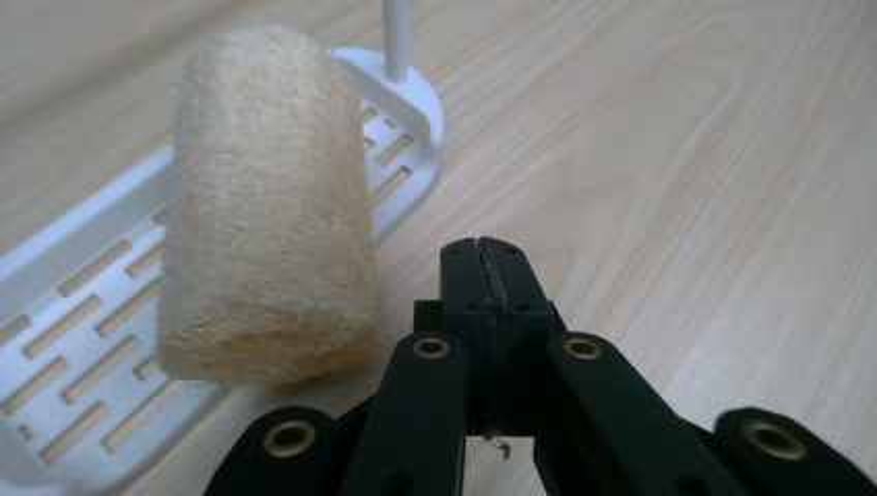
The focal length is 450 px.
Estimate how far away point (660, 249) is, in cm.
15.3
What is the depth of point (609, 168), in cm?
16.5
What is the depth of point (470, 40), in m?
0.187
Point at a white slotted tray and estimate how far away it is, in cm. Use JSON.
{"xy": [71, 311], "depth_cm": 12.7}
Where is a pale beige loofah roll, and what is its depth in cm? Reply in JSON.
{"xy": [263, 207], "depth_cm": 9.2}
